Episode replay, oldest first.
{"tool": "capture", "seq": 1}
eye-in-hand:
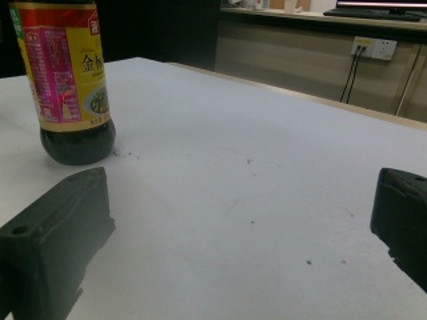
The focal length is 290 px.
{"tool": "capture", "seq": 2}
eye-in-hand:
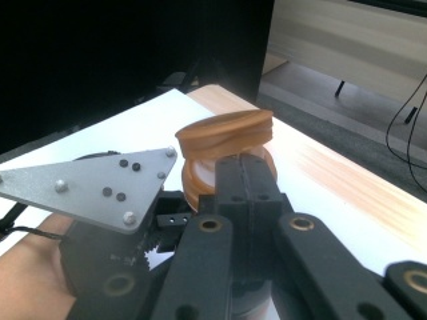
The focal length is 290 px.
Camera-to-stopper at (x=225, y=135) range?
Approximately 12.7 cm.
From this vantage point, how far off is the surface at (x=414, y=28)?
Approximately 112.6 cm.
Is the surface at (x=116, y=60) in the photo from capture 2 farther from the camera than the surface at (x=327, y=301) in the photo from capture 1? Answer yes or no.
Yes.
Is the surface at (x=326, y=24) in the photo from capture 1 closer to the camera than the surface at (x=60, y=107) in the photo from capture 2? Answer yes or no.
Yes.
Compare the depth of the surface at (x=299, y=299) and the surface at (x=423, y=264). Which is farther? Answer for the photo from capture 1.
The surface at (x=299, y=299).
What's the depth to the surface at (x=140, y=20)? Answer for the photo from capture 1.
Approximately 134.1 cm.
